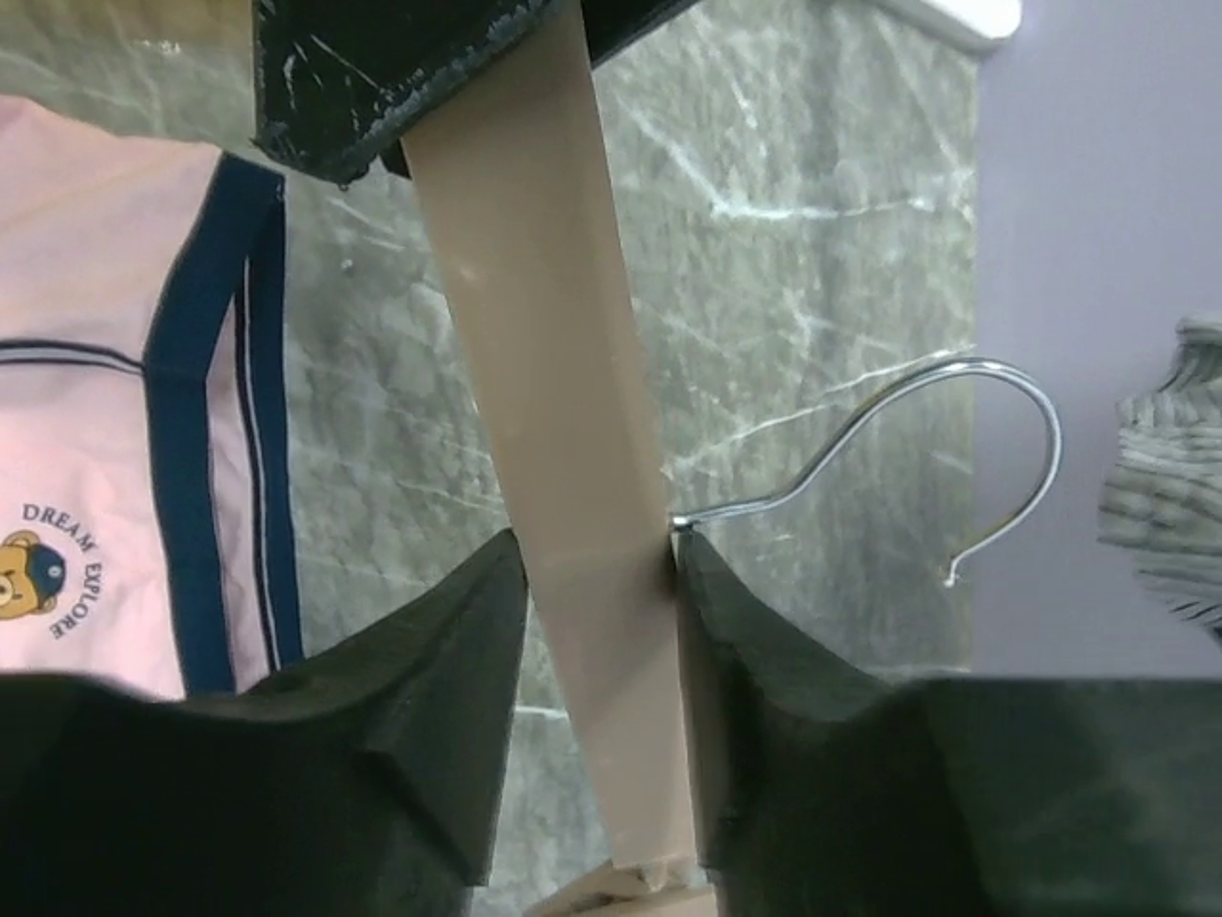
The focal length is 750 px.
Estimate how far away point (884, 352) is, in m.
0.47
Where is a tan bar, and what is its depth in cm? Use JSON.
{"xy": [506, 161], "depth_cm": 10.6}
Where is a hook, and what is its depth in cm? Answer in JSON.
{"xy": [957, 367], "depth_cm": 51.9}
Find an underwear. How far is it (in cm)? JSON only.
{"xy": [149, 572], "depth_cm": 22.2}
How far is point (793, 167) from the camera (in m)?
0.40
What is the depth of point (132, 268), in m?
0.19
